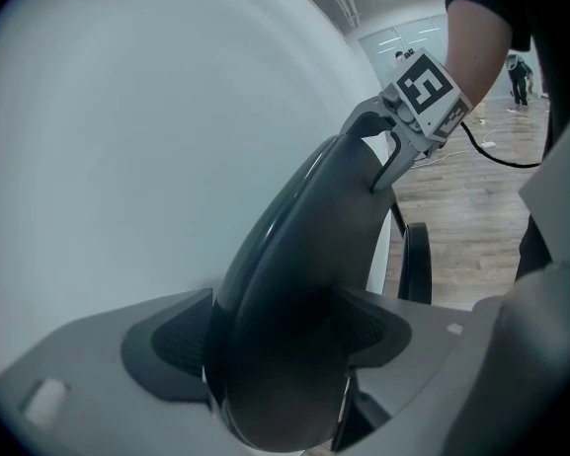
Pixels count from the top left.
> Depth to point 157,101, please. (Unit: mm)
It's about 74 mm away.
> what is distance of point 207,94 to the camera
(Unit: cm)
Estimated at 10.4 cm.
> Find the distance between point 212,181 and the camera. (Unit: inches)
It's 4.7 in away.
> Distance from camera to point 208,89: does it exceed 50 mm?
Yes
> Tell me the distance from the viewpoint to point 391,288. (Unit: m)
Roughly 0.789 m from the viewpoint.
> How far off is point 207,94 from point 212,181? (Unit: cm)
Estimated: 9.3 cm.
